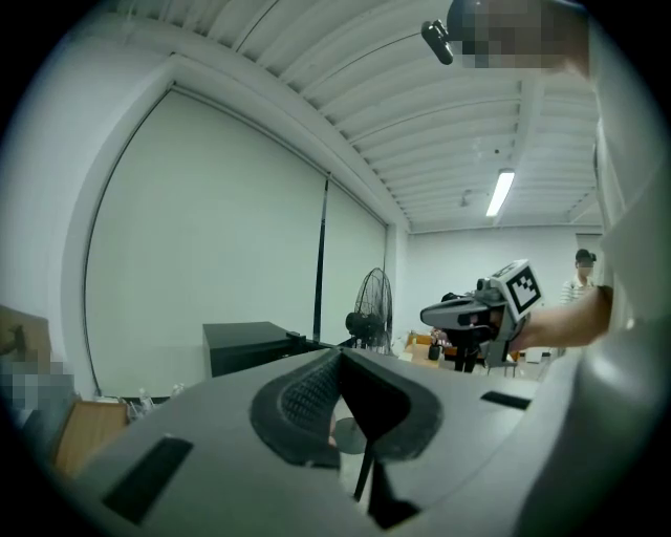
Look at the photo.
Pixel x=215, y=240 sits 3ft from the camera.
Comparing pixel x=360, y=241 and pixel x=316, y=128, the smaller distance from the camera belongs to pixel x=316, y=128.
From the viewpoint of this photo, pixel x=352, y=141 is 5ft away.
Pixel x=368, y=219 appears at a camera distance of 8ft.
Along the camera's viewing axis, pixel x=267, y=227 is 4ft out.
